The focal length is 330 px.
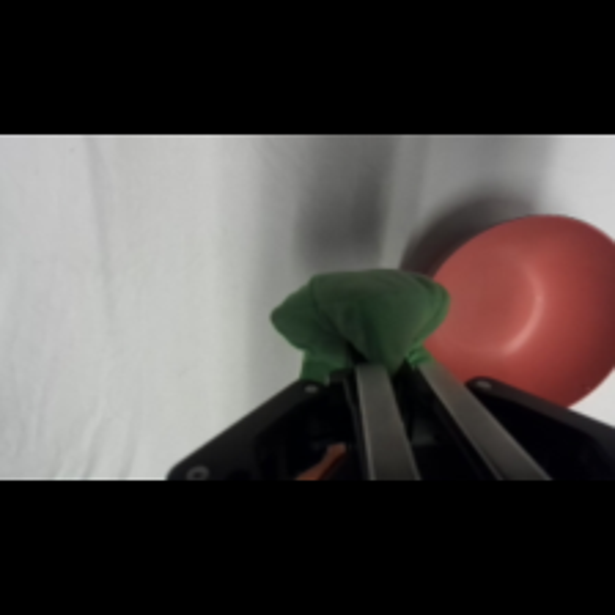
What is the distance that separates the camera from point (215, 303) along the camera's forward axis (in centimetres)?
32.0

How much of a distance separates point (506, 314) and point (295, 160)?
0.791 feet

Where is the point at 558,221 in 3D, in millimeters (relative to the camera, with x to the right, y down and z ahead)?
(182, -66, 242)

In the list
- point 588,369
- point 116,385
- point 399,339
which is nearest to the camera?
point 399,339

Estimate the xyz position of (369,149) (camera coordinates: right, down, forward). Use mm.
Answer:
(51, -137, 280)

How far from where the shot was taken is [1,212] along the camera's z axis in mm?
296

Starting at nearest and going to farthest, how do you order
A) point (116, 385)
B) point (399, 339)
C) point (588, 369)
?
1. point (399, 339)
2. point (588, 369)
3. point (116, 385)

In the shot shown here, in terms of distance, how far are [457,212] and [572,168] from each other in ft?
0.331

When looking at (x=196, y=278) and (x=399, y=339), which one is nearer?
(x=399, y=339)

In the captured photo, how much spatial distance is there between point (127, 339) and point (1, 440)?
199 mm

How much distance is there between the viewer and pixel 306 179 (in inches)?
11.31

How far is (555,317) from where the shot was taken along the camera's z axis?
30.3 cm

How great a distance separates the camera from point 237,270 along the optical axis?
0.310 m

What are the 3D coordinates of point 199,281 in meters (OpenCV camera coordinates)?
(-0.104, -0.029, 0.314)

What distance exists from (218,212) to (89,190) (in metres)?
0.113

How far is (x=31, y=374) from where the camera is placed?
343mm

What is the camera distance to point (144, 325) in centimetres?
32.7

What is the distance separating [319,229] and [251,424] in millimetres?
234

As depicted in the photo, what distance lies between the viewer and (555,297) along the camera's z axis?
30.0 cm

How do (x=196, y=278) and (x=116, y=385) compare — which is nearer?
(x=196, y=278)

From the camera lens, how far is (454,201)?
0.292 m

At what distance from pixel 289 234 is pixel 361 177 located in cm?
7.9
